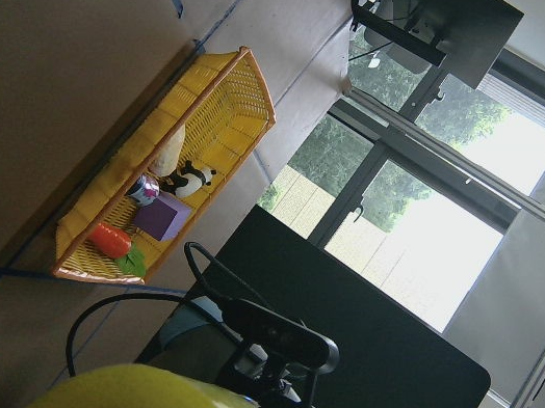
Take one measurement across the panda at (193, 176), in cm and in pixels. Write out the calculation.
Physical span ~ 8.0 cm
Edge pixels: (171, 193), (206, 167)
Span in pixels = sqrt((206 - 171)**2 + (193 - 167)**2) = 44 px
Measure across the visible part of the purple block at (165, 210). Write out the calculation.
Physical span ~ 7.3 cm
Edge pixels: (150, 234), (174, 197)
Span in pixels = sqrt((174 - 150)**2 + (234 - 197)**2) = 44 px
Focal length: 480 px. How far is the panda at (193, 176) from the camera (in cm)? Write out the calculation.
Depth = focal length * physical span / span in pixels = 480 * 8.0 / 44 = 87.3 cm
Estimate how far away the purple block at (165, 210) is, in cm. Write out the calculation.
Depth = focal length * physical span / span in pixels = 480 * 7.3 / 44 = 79.6 cm
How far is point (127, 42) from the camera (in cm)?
56.7
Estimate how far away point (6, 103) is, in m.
0.471
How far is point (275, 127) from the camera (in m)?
1.201
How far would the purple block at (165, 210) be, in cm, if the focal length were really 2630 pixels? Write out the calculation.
Depth = focal length * physical span / span in pixels = 2630 * 7.3 / 44 = 436.3 cm
